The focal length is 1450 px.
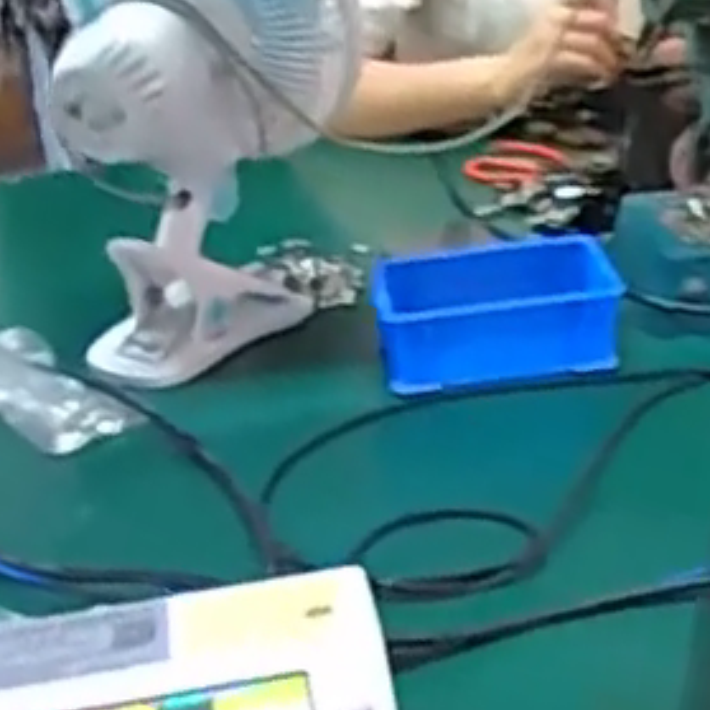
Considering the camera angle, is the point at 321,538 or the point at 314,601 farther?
the point at 321,538

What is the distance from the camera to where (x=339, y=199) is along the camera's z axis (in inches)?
48.23

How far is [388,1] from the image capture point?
130.2 centimetres

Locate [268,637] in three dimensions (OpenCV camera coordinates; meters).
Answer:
(-0.032, 0.104, 0.528)

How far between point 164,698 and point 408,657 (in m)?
0.139

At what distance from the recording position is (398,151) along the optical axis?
4.015ft

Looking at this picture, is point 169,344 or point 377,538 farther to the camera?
point 169,344

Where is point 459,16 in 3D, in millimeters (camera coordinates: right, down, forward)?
(94, -302, 1324)

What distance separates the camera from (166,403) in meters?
0.872

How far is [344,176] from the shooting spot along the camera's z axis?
122.0 centimetres

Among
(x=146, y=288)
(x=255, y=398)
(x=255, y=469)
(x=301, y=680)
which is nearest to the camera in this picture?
(x=301, y=680)

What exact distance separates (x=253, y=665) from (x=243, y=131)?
0.465m

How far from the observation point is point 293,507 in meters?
0.767

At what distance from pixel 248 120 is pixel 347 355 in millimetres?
156

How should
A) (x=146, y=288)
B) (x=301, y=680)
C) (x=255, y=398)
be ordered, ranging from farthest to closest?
(x=146, y=288), (x=255, y=398), (x=301, y=680)

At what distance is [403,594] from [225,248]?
554 millimetres

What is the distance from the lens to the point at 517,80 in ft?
4.022

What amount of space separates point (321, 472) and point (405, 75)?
497 millimetres

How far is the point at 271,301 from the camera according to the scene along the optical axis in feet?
3.198

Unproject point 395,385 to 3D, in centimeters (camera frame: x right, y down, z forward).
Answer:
(2.4, 1.8, 85.7)

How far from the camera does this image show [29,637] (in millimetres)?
547

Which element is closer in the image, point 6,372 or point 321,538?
point 321,538

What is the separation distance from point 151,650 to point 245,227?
0.704 metres
